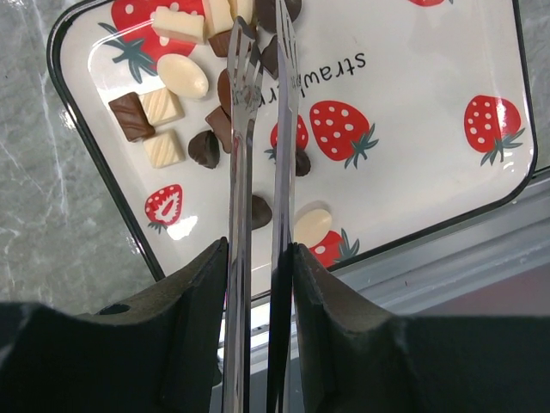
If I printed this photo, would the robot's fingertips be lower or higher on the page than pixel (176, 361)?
higher
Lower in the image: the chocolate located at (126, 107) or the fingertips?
the fingertips
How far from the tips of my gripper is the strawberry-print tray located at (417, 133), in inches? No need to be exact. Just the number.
8
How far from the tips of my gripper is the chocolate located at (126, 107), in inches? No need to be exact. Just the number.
7
